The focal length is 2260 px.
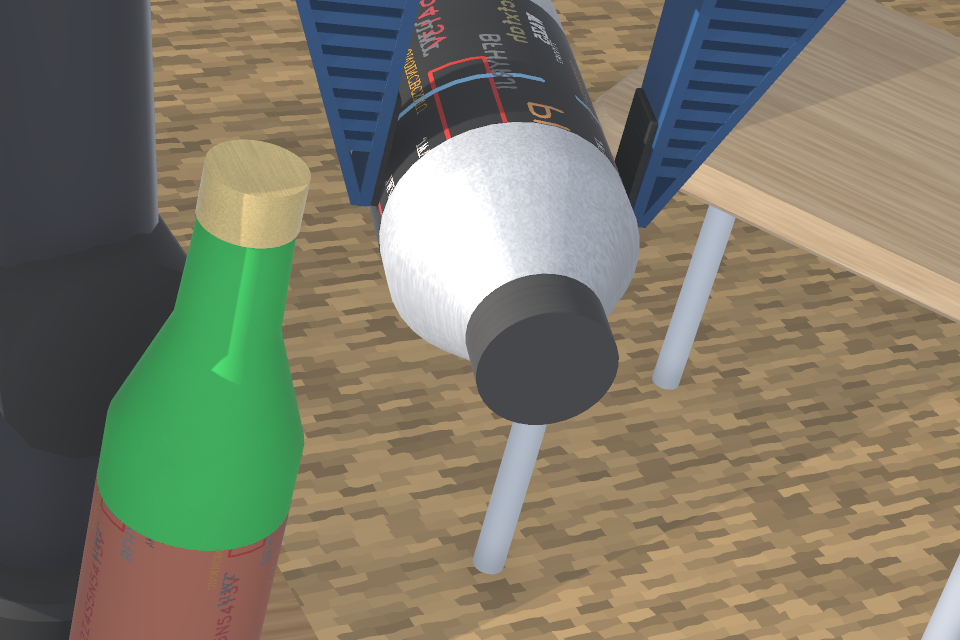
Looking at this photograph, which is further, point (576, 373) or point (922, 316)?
point (922, 316)

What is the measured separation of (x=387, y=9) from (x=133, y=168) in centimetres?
23.6

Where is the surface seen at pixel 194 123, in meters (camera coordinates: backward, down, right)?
(-2.491, -0.217, -0.315)

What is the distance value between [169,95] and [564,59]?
6.723 feet

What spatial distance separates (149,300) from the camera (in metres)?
0.699

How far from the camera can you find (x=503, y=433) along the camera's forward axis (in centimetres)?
214.8

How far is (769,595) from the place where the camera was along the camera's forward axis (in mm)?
2038

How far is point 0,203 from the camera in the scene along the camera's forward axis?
68.2cm

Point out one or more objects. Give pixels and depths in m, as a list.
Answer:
- bottle (204, 426): 0.653 m

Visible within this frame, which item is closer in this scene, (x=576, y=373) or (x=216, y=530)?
(x=576, y=373)

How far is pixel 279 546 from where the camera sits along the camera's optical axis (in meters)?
0.698

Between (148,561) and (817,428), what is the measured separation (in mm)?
1660

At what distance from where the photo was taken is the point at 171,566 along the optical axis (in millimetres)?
674

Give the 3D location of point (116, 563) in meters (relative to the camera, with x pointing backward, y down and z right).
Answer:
(-0.682, 0.074, -0.110)

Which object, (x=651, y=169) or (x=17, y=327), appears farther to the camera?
(x=17, y=327)

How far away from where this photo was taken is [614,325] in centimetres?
234.7

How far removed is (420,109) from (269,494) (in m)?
0.205

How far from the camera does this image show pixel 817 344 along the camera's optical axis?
7.892 feet
